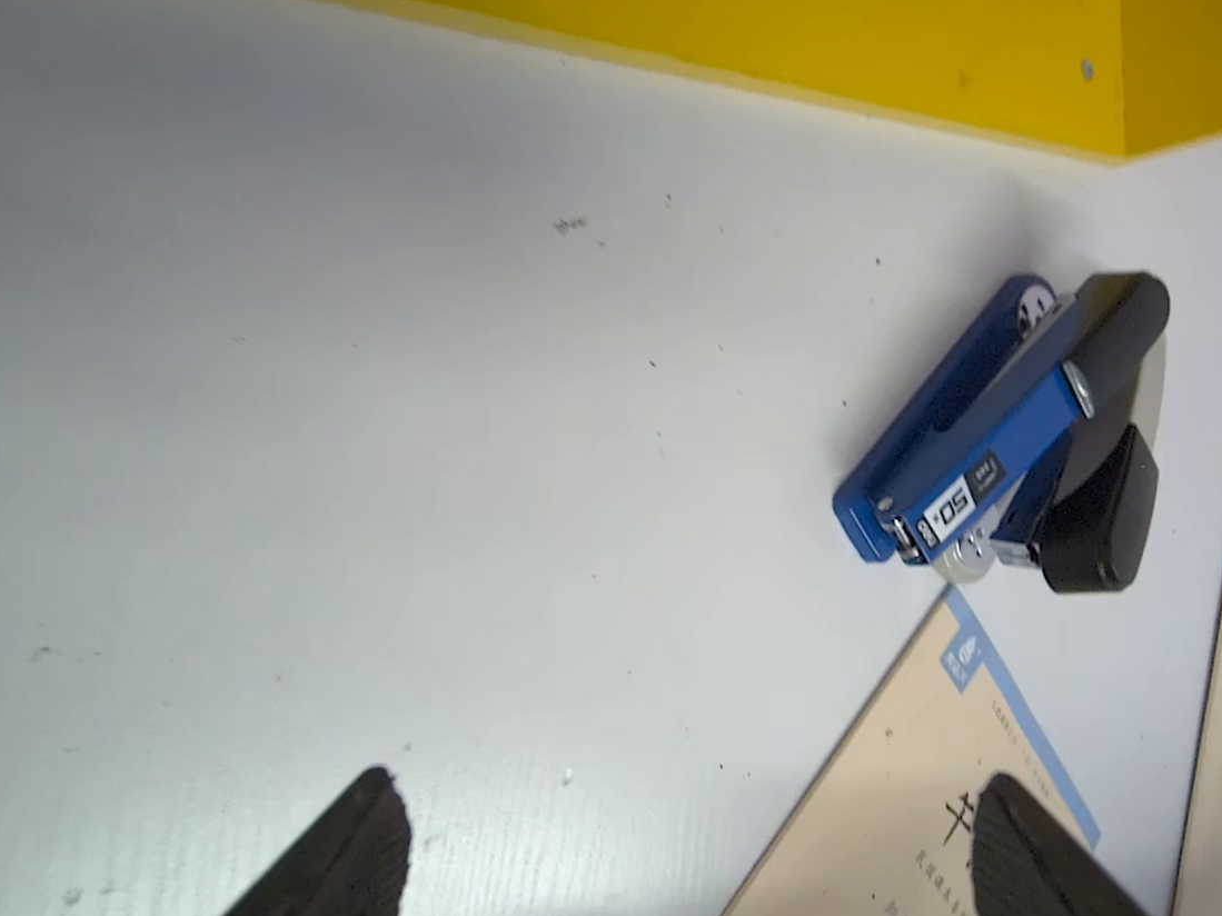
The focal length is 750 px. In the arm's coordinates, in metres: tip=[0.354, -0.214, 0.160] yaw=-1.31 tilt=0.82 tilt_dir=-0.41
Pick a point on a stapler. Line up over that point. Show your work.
Stapler: pixel (1005, 470)
Where the gripper would land: (415, 632)
Gap right in the picture: about 0.192 m
Gap up in the picture: about 0.043 m
Picture right, in the arm's axes = (cos(yaw), sin(yaw)) = (cos(-1.31), sin(-1.31)) = (0.258, -0.966)
Picture up, in the arm's axes = (-sin(yaw), cos(yaw)) = (0.966, 0.258)
Move = gap right * picture right + gap up * picture up = 0.192 * (0.258, -0.966) + 0.043 * (0.966, 0.258) = (0.091, -0.174) m
Goal = tip + move = (0.354, -0.214) + (0.091, -0.174) = (0.445, -0.388) m
Distance to move = sqrt(0.091^2 + (-0.174)^2) = 0.196 m
Lined up before the move (within 0.02 m)? 0.196 >= 0.02, so no
